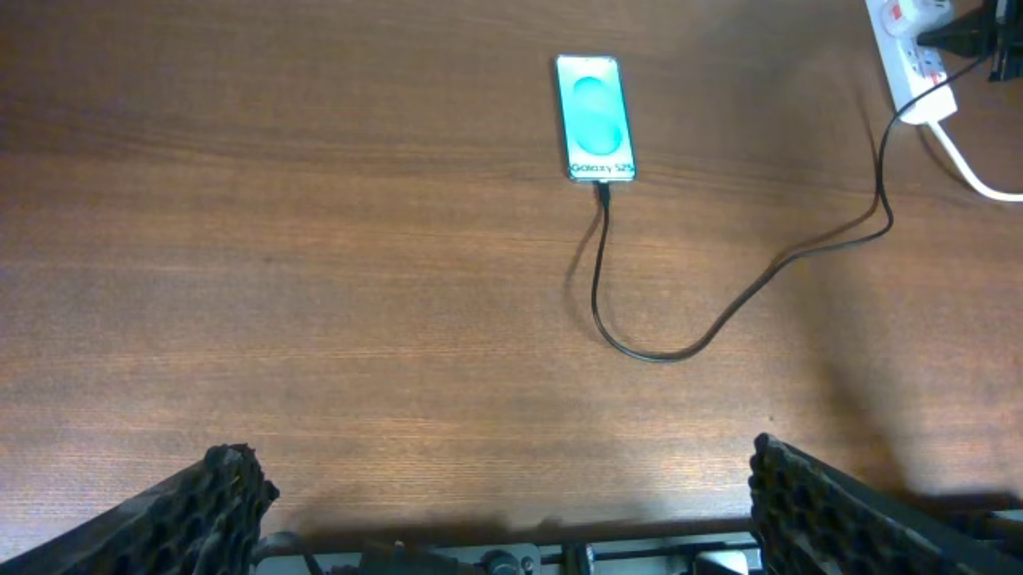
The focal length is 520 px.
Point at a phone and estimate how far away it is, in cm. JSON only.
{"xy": [595, 118], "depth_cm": 53.3}
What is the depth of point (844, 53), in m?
0.64
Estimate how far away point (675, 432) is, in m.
0.46
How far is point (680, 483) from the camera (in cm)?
44.8
